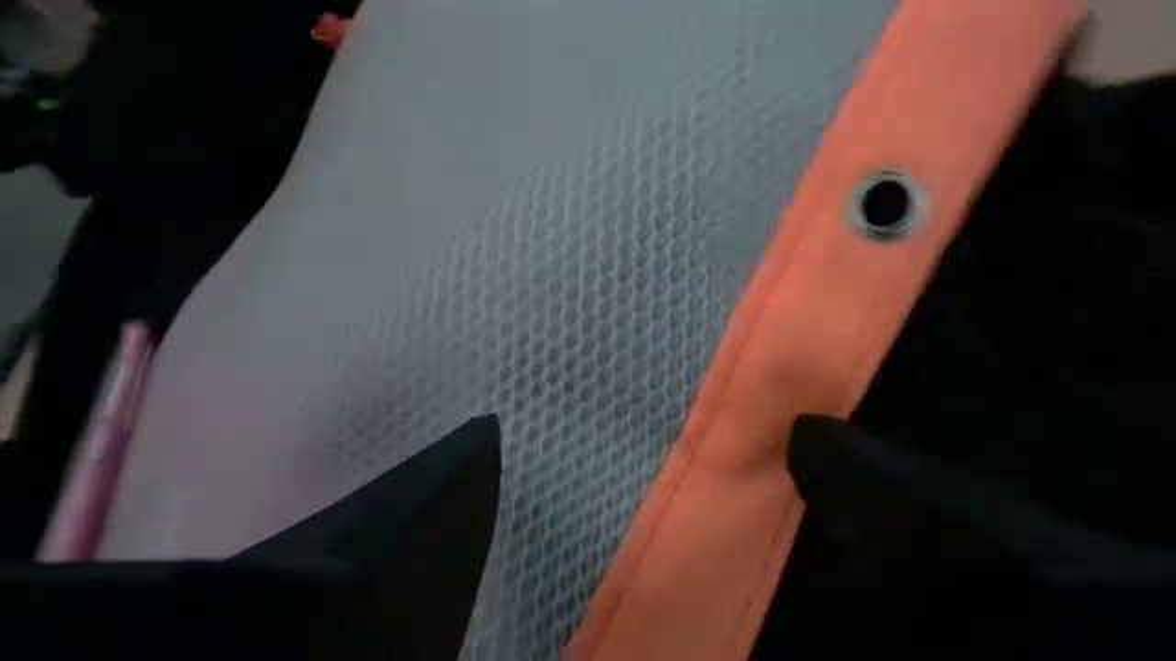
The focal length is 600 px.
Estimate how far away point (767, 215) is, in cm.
11.6
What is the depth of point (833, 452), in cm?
9.1
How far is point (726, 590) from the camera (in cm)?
10.1
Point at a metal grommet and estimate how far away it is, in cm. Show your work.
Position in the image: (888, 212)
Endpoints: (862, 232), (912, 182)
Size in pixels = √((912 - 862)² + (232 - 182)²) = 71 px
Real size ≈ 1.2 cm
Distance = focal length · real size / size in pixels = 600 · 1.2 / 71 = 10.1 cm
